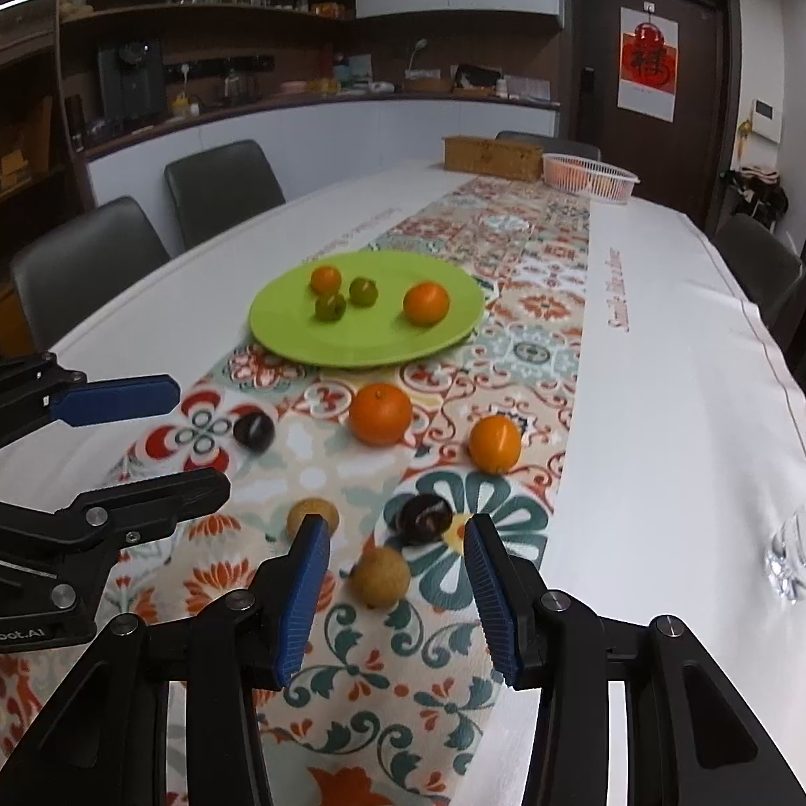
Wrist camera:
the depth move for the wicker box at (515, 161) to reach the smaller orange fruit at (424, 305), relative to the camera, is closer
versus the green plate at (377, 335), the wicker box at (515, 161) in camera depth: farther
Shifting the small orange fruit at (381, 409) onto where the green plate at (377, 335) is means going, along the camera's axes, 0.7 cm left, 6.5 cm up and 10.0 cm forward.
